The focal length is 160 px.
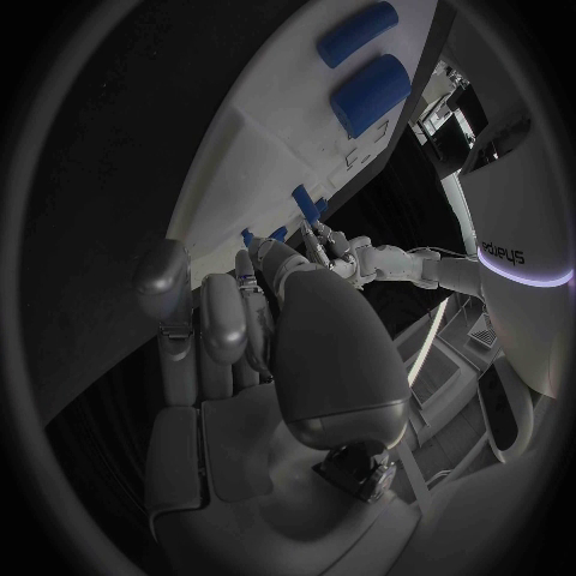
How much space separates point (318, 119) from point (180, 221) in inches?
5.18

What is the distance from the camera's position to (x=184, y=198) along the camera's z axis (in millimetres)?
92

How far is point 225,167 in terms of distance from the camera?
7.9cm

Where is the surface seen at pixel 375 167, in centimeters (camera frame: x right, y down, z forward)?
(31.5, -33.5, 45.1)

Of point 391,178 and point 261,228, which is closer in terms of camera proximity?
point 261,228

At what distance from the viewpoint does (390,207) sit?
1207mm

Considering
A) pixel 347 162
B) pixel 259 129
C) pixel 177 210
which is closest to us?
pixel 259 129

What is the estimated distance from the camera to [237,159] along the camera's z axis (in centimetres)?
8.0

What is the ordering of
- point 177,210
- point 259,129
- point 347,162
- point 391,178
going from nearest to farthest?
point 259,129, point 177,210, point 347,162, point 391,178

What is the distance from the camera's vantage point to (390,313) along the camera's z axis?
1452mm

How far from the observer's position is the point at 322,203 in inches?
12.02

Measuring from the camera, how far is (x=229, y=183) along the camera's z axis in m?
0.09

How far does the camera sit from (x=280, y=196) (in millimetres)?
161

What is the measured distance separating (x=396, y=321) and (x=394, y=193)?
102.5cm

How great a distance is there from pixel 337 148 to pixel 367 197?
123.8 cm

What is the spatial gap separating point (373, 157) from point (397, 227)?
1.24 meters

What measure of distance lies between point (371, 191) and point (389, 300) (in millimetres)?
847

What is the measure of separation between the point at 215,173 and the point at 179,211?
0.138ft

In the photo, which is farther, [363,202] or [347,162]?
[363,202]

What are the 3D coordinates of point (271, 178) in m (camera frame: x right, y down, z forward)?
(-0.010, -0.073, 0.122)

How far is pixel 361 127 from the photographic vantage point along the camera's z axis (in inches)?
3.68

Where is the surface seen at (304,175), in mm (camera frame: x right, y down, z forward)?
(22, -97, 159)

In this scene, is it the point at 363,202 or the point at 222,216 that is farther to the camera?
the point at 363,202
